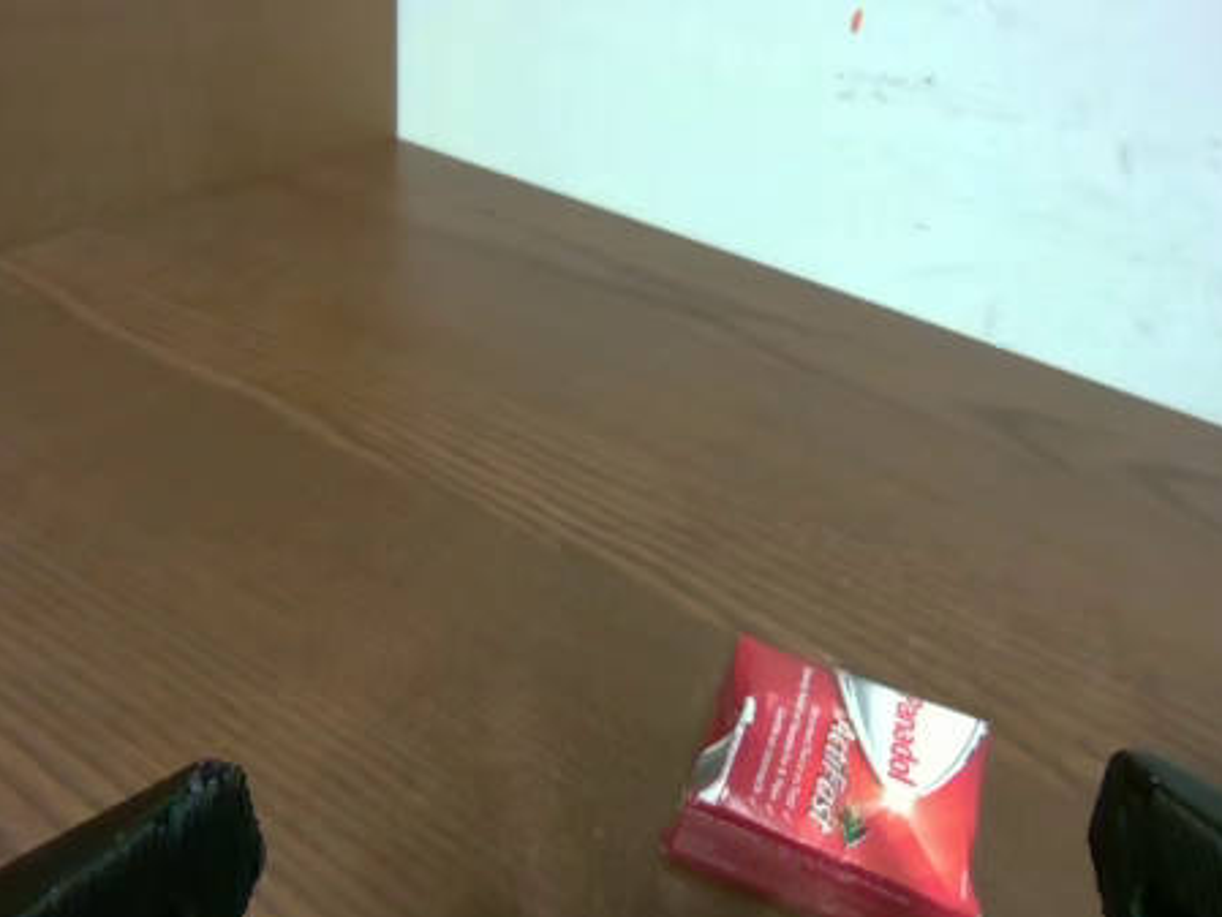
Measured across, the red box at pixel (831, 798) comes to 8 centimetres.
